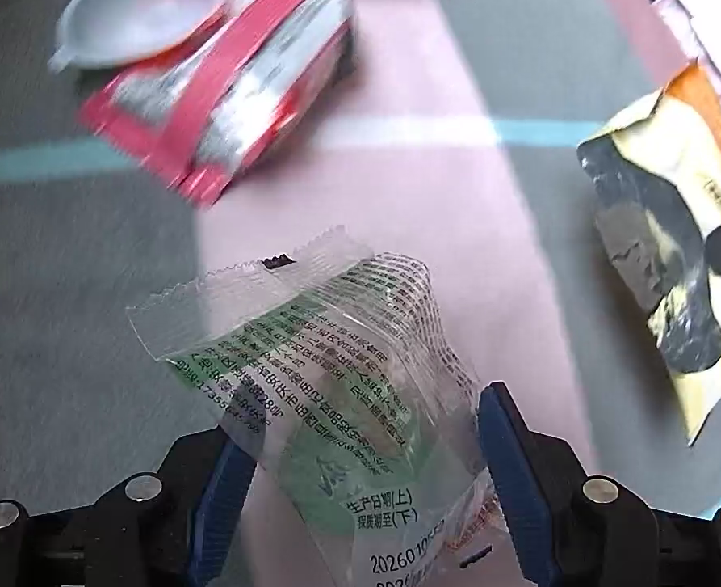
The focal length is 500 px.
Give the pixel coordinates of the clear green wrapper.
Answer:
(335, 386)

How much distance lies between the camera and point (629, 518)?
2.58 inches

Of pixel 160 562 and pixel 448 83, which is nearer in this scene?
pixel 160 562

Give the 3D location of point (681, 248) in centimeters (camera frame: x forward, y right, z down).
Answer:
(14.6, 11.1, -1.5)

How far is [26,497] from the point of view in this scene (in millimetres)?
119

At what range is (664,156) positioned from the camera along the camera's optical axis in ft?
0.478

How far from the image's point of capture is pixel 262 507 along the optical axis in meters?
0.138

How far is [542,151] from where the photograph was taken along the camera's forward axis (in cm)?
21.8

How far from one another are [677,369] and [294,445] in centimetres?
13.6

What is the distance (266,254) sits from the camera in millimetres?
165

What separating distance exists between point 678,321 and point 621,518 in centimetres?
11.0

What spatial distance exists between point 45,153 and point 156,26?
0.071 meters

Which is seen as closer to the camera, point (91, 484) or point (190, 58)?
point (91, 484)

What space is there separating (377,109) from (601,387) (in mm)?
149

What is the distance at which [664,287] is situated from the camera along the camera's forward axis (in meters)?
0.148

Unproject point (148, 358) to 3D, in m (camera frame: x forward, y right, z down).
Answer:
(0.144, -0.066, 0.021)

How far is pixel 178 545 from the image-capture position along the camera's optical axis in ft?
0.220

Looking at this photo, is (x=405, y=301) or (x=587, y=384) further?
(x=587, y=384)
